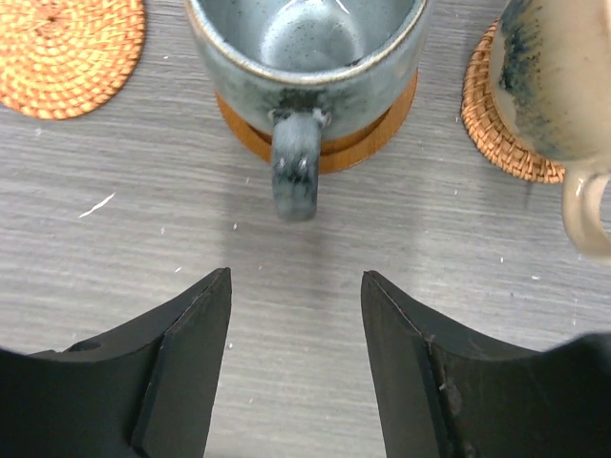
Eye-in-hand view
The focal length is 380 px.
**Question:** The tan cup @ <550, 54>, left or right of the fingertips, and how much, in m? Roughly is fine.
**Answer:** 0.09 metres to the right.

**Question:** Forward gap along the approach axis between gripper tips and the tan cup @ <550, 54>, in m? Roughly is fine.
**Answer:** Around 0.05 metres to go.

